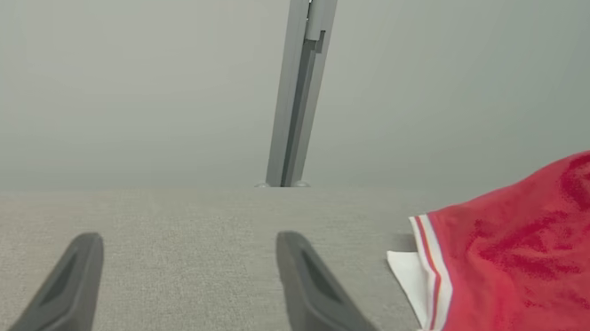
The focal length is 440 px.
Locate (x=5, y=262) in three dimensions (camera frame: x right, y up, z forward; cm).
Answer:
(-20.8, -6.9, 27.7)

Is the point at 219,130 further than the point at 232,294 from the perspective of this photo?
Yes

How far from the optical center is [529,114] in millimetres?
906

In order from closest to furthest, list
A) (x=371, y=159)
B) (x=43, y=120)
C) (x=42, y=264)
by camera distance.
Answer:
(x=42, y=264) < (x=43, y=120) < (x=371, y=159)

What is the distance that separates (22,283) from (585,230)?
36.3 centimetres

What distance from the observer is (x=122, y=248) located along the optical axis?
1.040ft

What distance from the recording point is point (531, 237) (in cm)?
31.9

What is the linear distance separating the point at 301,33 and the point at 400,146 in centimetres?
28.3

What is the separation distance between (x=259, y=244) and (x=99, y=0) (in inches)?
18.46

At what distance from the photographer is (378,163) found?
861 millimetres

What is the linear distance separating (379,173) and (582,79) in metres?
0.390

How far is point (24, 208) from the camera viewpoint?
0.356m

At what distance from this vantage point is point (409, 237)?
0.400 meters

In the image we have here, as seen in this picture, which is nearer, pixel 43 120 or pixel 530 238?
pixel 530 238

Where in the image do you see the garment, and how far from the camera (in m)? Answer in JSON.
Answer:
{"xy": [587, 265], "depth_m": 0.283}

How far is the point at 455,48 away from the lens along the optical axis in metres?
0.811

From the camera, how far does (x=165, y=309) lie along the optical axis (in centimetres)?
26.1

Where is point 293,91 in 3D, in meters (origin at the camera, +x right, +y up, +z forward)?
(-0.005, 0.121, 0.758)
